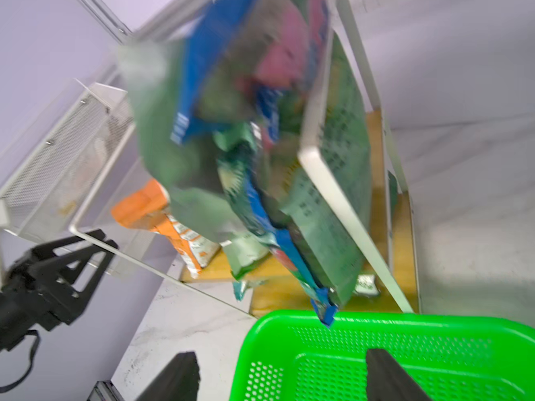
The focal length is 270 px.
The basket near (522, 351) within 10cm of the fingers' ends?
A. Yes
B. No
B
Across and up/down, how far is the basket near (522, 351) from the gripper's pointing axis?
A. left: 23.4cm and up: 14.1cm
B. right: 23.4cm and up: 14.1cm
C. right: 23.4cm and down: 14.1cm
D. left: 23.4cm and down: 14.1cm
C
